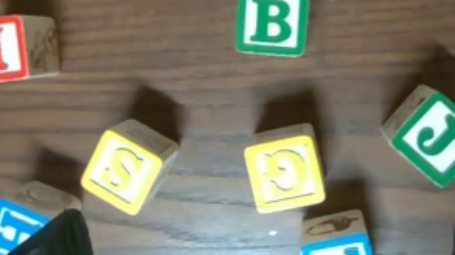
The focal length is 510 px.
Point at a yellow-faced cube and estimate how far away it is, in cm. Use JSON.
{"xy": [281, 153], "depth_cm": 21.7}
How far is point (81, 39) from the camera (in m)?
0.26
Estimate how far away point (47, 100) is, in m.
0.26
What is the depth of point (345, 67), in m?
0.24
